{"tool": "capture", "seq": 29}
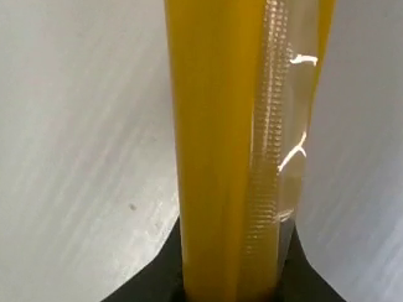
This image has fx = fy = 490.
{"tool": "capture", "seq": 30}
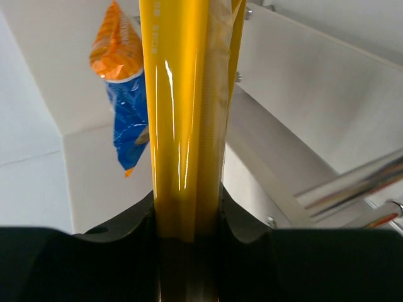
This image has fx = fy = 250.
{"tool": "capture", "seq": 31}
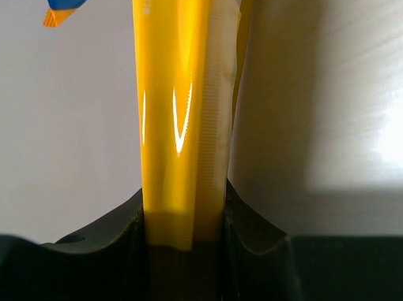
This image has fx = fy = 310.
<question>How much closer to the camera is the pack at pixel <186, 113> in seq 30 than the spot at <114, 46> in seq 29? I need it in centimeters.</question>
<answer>6.6 centimeters</answer>
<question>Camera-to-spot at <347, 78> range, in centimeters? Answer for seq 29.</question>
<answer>about 14.6 centimeters</answer>
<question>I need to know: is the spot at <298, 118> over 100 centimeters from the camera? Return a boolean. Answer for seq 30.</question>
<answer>false</answer>
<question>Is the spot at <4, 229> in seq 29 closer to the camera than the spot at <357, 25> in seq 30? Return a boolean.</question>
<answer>true</answer>
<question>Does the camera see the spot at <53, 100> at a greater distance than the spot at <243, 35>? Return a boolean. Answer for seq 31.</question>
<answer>true</answer>
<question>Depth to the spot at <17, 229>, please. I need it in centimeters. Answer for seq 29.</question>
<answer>about 17.2 centimeters</answer>
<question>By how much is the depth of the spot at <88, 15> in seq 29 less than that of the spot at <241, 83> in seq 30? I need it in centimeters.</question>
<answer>52.0 centimeters</answer>
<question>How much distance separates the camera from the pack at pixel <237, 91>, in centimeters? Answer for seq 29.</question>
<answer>about 8.9 centimeters</answer>
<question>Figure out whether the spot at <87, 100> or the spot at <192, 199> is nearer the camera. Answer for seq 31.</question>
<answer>the spot at <192, 199></answer>
